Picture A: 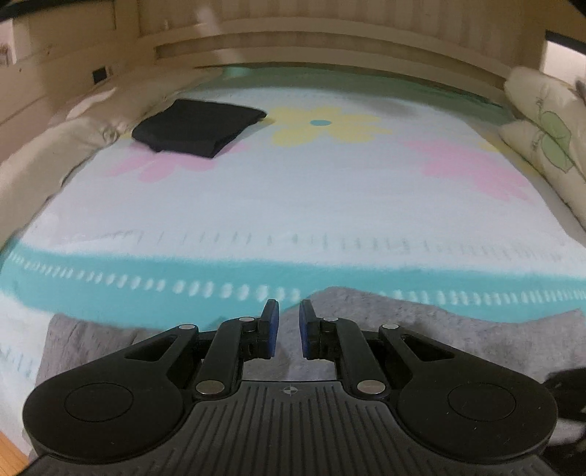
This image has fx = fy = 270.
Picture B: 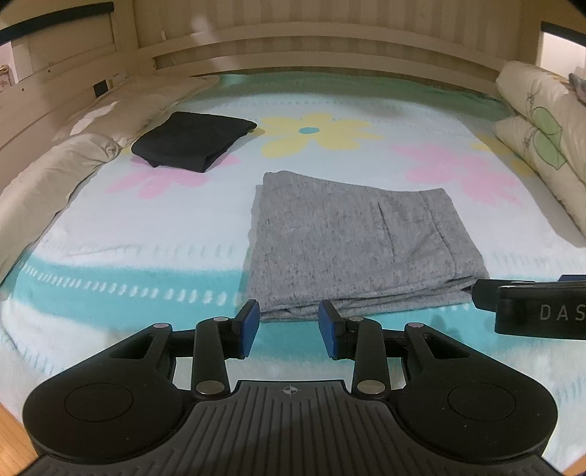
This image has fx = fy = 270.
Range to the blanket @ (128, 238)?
380 millimetres
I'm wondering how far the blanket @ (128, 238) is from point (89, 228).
114 millimetres
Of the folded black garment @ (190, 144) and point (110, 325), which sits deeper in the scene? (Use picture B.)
the folded black garment @ (190, 144)
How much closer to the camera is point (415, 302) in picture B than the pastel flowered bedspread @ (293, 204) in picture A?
107 millimetres
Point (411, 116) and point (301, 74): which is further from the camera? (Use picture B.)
point (301, 74)
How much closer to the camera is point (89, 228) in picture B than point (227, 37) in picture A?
521 millimetres
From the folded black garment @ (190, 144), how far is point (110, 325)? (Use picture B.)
406 millimetres
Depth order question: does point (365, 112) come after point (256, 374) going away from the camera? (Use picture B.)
yes
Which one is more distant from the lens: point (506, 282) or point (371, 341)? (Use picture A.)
point (506, 282)
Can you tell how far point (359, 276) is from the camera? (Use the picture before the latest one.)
301 millimetres
